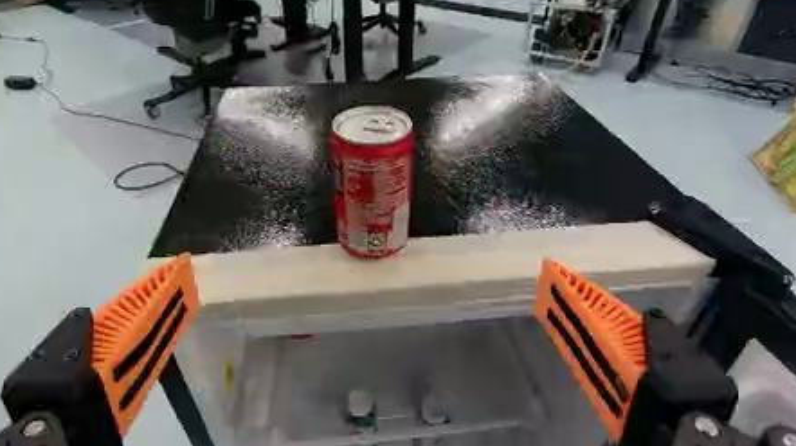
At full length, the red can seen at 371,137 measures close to 0.110 metres.
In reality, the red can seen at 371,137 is 0.050 metres wide.
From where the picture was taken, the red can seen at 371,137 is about 0.274 metres away.
